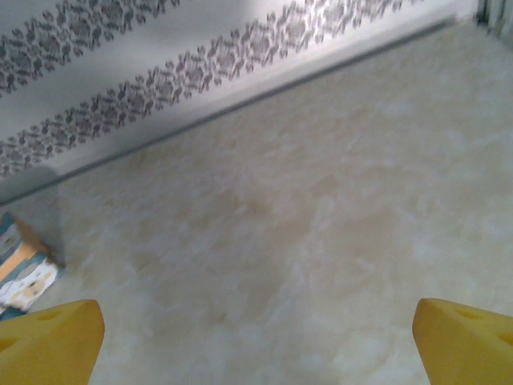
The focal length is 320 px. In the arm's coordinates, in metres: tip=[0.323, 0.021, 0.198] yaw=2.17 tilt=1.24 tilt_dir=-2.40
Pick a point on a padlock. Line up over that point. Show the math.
Padlock: pixel (19, 272)
Where the gripper would land: below the image
Gap right in the image: about -0.387 m
Gap up in the image: about 0.170 m
Image right, in the arm's axes = (cos(yaw), sin(yaw)) = (cos(2.17), sin(2.17)) = (-0.564, 0.826)
Image up, in the arm's axes = (-sin(yaw), cos(yaw)) = (-0.826, -0.564)
Move = gap right * image right + gap up * image up = -0.387 * (-0.564, 0.826) + 0.170 * (-0.826, -0.564) = (0.078, -0.416) m
New position = tip + move = (0.323, 0.021) + (0.078, -0.416) = (0.401, -0.395) m
Distance to move = sqrt(0.078^2 + (-0.416)^2) = 0.423 m
Already lined up (within 0.02 m)? 0.423 >= 0.02, so no
